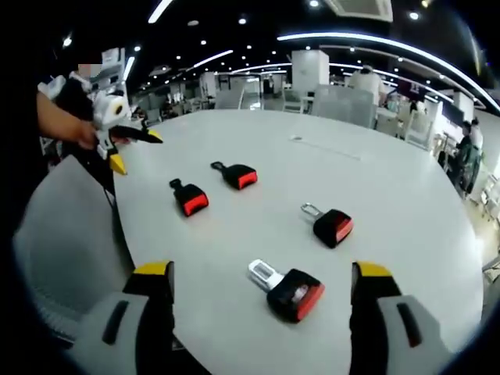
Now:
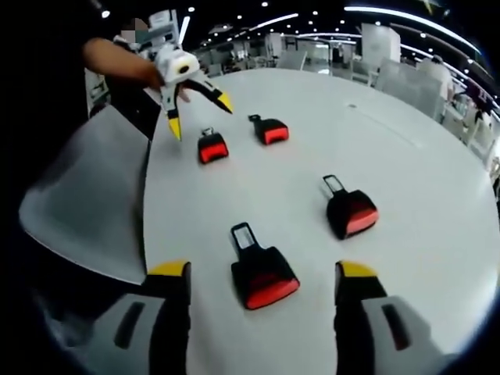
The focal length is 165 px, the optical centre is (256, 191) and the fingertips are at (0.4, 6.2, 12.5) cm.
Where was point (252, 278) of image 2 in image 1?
[292, 296]
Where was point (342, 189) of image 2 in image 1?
[319, 212]
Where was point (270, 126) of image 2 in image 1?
[241, 171]
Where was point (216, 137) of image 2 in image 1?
[191, 188]
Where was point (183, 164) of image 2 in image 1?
[164, 219]
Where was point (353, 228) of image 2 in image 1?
[339, 237]
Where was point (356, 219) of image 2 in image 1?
[340, 229]
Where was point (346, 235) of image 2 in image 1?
[336, 243]
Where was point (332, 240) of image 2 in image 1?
[326, 251]
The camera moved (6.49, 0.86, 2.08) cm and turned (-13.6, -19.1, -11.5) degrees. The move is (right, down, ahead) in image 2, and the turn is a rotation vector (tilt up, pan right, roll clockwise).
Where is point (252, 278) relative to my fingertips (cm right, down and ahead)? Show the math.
Match in image 1: (292, 296)
Lens distortion: large, but it has little effect on this depth
Corrected for the turn = (292, 296) rotated by (13.6, 19.1, 11.5) degrees = (329, 266)
Disparity in x = 329 - 252 = 77 px
Pixels from centre = 329 - 256 = 73 px
Depth = (focal length × move right - pixels from centre × move ahead) / disparity = (165 × 6.49 - 73 × 2.08) / 77 = (1070.85 - 151.84) / 77 = 919.01 / 77 = 11.9 cm
Right of the camera ≈ -0.3 cm
Down from the camera ≈ 6.9 cm
Offset = (right, down, depth) - fingertips = (-0.3, 6.9, 11.9) - (0.4, 6.2, 12.5) = (-0.7, 0.7, -0.6) cm
Would closing now pinch that exact spot? yes
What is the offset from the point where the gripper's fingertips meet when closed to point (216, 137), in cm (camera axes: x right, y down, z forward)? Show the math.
Match in image 1: (191, 188)
Lens distortion: small
Corrected for the turn = (191, 188) rotated by (13.6, 19.1, 11.5) degrees = (253, 142)
Disparity in x = 253 - 216 = 37 px
Pixels from centre = 253 - 256 = -3 px
Depth = (focal length × move right - pixels from centre × move ahead) / disparity = (165 × 6.49 - (-3) × 2.08) / 37 = (1070.85 - (-6.24)) / 37 = 1077.09 / 37 = 29.1 cm
Right of the camera ≈ -7.6 cm
Down from the camera ≈ -10.2 cm
Offset = (right, down, depth) - fingertips = (-7.6, -10.2, 29.1) - (0.4, 6.2, 12.5) = (-8.0, -16.4, 16.6) cm
Would closing now pinch that exact spot? no
